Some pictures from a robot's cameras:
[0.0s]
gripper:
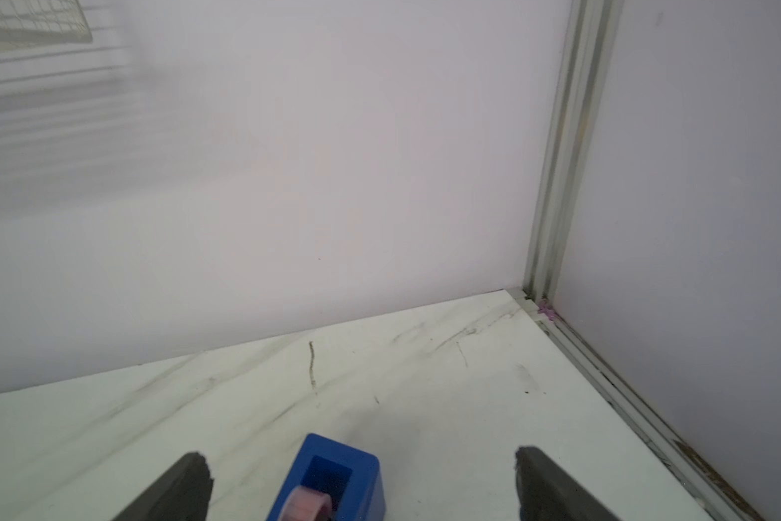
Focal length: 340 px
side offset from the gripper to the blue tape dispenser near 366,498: right by 0.5 centimeters
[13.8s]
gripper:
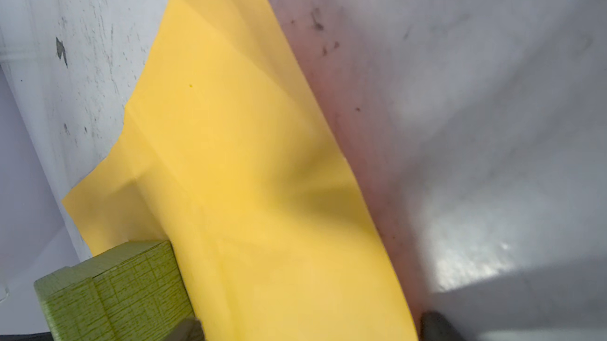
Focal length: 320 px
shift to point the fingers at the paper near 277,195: left by 1.2 centimeters and up by 2.5 centimeters
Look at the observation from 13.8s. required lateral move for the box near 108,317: left
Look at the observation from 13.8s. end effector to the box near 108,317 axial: 7.7 centimeters
